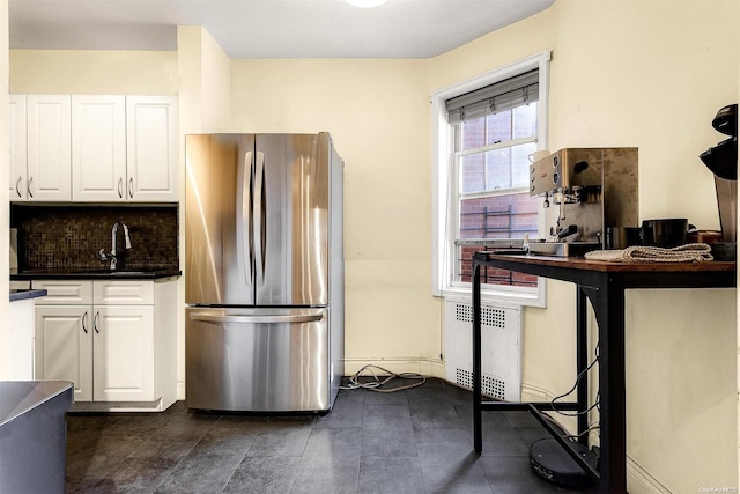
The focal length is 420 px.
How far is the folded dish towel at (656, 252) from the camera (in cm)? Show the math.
Edge pixels: (584, 256), (711, 251)
Real size ≈ 34.1 cm
Size in pixels = sqrt((711 - 584)^2 + (256 - 251)^2) = 127 px
Distance from the camera = focal length * real size / size in pixels = 420 * 34.1 / 127 = 112.8 cm
